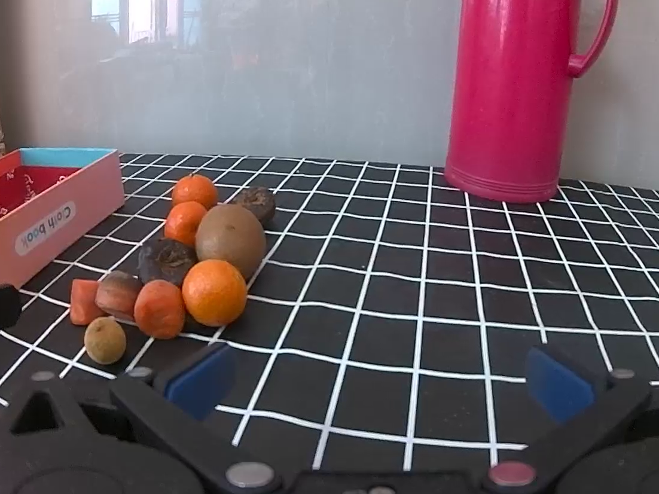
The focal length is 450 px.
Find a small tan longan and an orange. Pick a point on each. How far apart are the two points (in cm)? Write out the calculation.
Small tan longan: at (106, 341), depth ≈ 20.7 cm
Orange: at (215, 289), depth ≈ 24.0 cm
Offset in the image plane ≈ 6.4 cm
Depth offset = 24.0 − 20.7 = 3.3 cm
Straight-line distance = √(offset in the image plane² + depth offset²) = √(6.4² + 3.3²) = 7.2 cm
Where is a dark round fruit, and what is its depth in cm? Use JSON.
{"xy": [262, 195], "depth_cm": 37.3}
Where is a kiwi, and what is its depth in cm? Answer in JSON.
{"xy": [229, 232], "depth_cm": 28.0}
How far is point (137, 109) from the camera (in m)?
0.570
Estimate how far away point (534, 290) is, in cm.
31.2
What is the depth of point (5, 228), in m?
0.237
